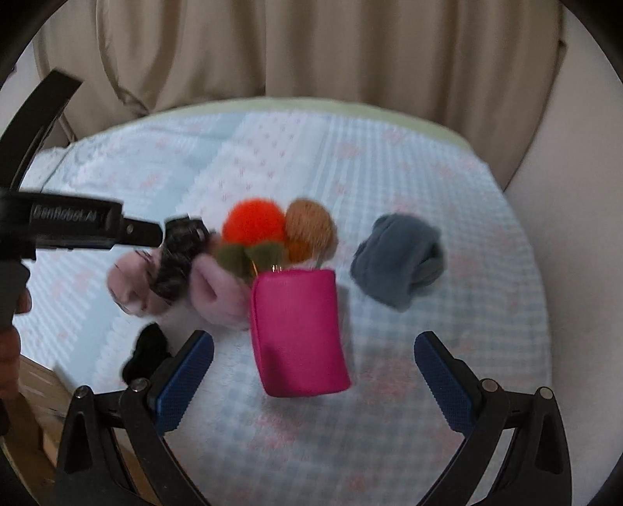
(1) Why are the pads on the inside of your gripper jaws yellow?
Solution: The pads on my gripper jaws are dark blue, not yellow.
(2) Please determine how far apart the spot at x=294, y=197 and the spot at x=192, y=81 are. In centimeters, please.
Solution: 61.6 centimeters.
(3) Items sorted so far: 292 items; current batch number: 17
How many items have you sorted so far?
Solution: 292 items
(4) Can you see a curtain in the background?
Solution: Yes, a beige curtain hangs at the back.
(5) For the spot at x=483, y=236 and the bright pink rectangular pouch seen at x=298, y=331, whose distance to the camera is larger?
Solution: The spot at x=483, y=236.
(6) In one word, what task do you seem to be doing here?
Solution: Grasping
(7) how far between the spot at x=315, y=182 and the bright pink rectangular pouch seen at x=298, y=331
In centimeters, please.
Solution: 24.1 centimeters.
